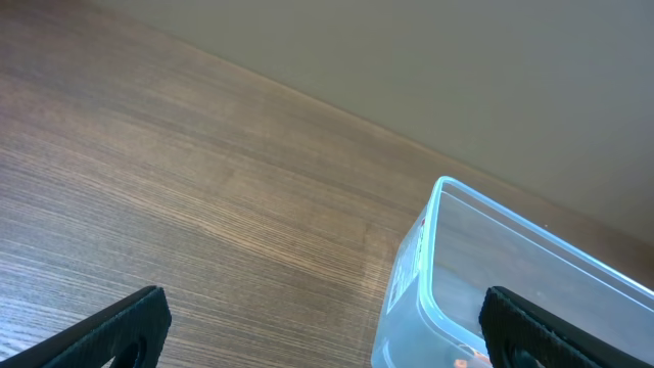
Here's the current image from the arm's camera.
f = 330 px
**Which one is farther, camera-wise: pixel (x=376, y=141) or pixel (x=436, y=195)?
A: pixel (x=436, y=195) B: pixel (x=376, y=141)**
B

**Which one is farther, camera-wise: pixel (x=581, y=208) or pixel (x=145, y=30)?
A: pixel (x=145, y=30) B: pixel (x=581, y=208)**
B

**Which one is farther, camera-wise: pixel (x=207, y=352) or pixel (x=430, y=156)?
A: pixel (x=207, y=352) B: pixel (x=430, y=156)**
B

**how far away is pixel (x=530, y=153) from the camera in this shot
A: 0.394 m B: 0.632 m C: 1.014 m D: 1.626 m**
B

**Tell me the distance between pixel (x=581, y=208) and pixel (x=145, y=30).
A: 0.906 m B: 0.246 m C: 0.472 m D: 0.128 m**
A

